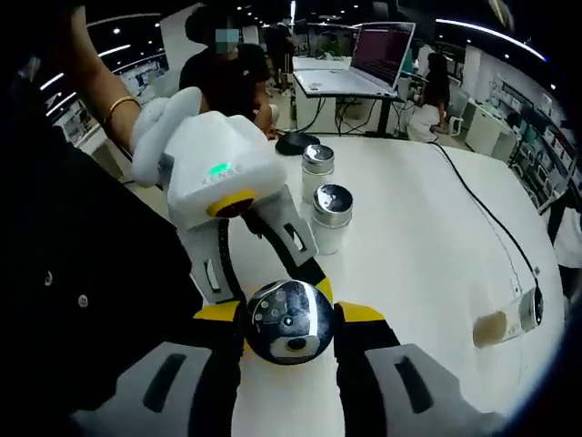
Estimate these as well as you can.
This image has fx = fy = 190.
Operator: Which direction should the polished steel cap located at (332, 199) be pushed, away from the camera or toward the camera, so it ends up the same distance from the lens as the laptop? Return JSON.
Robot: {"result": "away from the camera"}
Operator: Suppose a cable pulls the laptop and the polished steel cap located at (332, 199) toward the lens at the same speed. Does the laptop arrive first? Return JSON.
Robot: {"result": "no"}
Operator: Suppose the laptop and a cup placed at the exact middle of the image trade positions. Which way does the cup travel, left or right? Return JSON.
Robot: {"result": "right"}
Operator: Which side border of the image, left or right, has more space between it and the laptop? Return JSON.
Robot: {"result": "left"}
